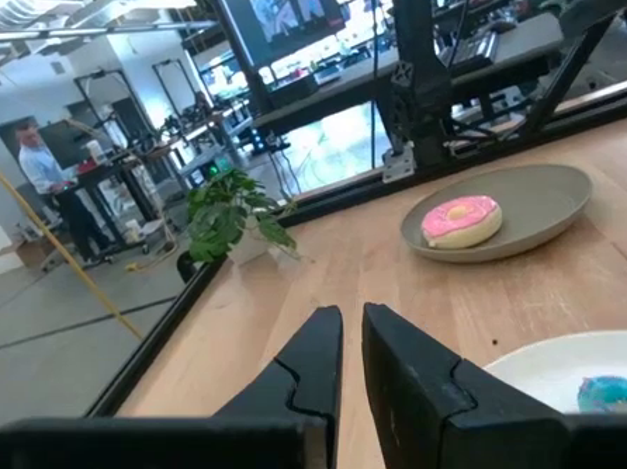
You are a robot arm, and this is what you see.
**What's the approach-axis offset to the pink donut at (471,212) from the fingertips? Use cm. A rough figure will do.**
approximately 35 centimeters

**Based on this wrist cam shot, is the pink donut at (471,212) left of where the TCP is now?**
no

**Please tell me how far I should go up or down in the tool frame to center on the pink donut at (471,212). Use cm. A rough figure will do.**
down by 8 centimeters

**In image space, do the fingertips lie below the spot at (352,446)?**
no

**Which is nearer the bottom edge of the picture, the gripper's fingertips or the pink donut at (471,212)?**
the gripper's fingertips

